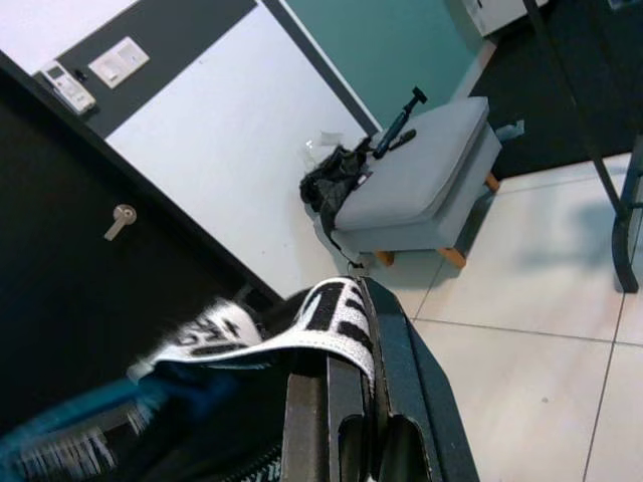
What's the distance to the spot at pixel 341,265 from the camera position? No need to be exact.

around 145 centimeters

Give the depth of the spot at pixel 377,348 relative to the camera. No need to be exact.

around 8 centimeters

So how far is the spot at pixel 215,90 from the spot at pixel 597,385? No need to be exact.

around 122 centimeters

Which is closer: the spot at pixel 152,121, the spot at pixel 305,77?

the spot at pixel 152,121

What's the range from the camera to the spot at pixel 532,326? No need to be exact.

around 96 centimeters

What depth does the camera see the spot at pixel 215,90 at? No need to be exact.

around 123 centimeters

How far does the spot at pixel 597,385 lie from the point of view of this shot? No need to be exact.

around 80 centimeters

